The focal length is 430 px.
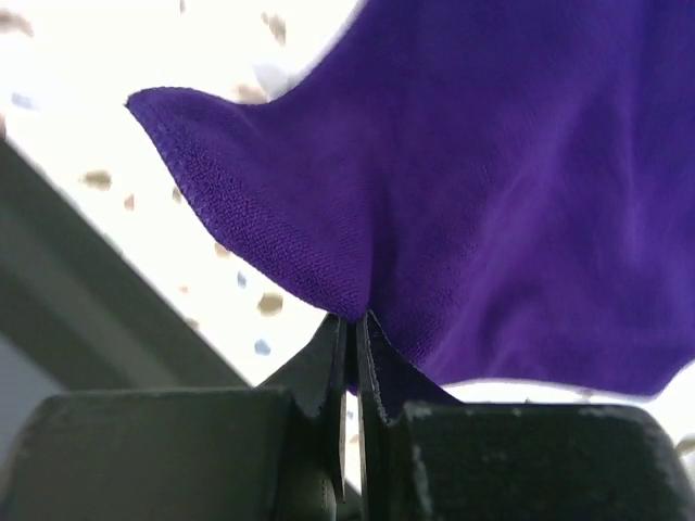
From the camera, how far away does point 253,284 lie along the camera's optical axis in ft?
0.78

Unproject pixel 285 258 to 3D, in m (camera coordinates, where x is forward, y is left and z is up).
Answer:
(0.122, 0.020, 0.002)

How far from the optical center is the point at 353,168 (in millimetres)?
152

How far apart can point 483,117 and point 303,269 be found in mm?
102

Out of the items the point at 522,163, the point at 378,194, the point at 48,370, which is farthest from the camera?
the point at 48,370

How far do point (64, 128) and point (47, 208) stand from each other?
4.8cm

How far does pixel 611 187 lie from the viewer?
0.613ft

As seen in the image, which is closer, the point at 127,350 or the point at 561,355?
the point at 561,355

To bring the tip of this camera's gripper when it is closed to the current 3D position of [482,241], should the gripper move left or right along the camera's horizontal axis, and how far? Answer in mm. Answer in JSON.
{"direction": "right", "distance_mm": 54}

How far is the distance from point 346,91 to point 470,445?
0.508 feet

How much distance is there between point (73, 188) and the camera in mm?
224

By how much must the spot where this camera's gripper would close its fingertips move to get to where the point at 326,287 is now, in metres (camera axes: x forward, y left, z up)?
(-0.022, 0.007, 0.012)

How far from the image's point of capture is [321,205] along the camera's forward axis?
0.14 m

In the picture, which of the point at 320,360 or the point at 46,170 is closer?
the point at 320,360

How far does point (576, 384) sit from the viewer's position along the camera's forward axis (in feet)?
0.77

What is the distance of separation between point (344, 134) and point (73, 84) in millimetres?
142

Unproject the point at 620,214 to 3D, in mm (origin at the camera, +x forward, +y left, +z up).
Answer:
(192, -120, 24)

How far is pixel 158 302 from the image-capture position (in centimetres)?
24.9

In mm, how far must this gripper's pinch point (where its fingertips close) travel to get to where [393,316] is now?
15

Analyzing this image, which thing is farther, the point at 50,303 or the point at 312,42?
the point at 50,303

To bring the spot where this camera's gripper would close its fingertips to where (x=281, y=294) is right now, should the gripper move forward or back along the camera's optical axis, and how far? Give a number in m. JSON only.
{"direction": "forward", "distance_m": 0.088}

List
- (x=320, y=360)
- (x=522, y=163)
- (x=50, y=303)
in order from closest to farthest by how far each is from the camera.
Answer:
(x=320, y=360) → (x=522, y=163) → (x=50, y=303)

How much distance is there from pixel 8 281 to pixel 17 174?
0.231 feet

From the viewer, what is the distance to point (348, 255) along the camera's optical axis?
13.3 centimetres

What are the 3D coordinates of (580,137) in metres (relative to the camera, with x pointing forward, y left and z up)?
(0.178, -0.095, 0.055)

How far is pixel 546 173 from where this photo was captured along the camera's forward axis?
18.5 cm

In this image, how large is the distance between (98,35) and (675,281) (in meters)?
0.29
